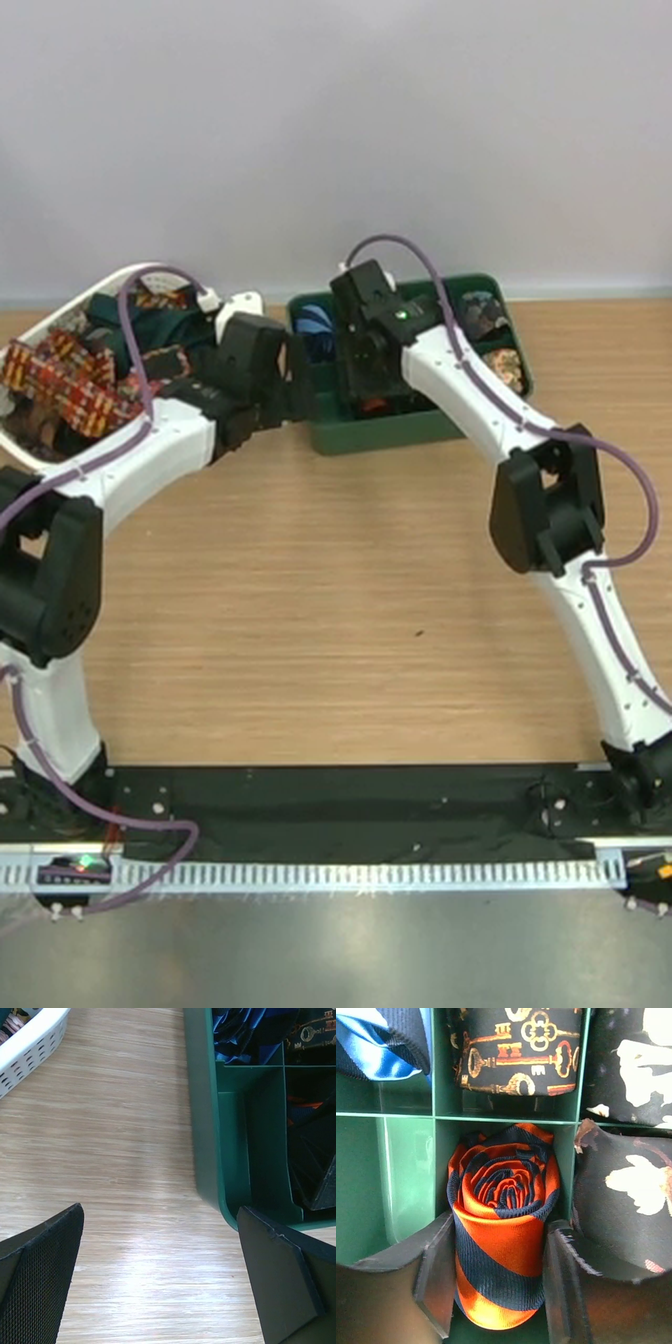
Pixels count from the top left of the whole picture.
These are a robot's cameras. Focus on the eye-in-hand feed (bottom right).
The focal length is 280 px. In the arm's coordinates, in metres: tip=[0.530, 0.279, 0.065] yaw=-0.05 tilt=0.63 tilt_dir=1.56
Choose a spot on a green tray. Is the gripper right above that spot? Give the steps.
Green tray: at (342, 1182)
Going straight down, the gripper lands at: (500, 1208)
Error right in the picture ~ -0.084 m
Error up in the picture ~ 0.014 m
Picture right, in the arm's axes = (cos(yaw), sin(yaw)) = (cos(-0.05), sin(-0.05)) = (0.999, -0.050)
Picture up, in the arm's axes = (-sin(yaw), cos(yaw)) = (0.050, 0.999)
Move = error right * picture right + error up * picture up = -0.084 * (0.999, -0.050) + 0.014 * (0.050, 0.999) = (-0.083, 0.018) m
New position = tip + move = (0.530, 0.279) + (-0.083, 0.018) = (0.447, 0.297) m
Length of the move = sqrt((-0.083)**2 + 0.018**2) = 0.085 m
Lined up (within 0.02 m)? 0.085 >= 0.02, so no
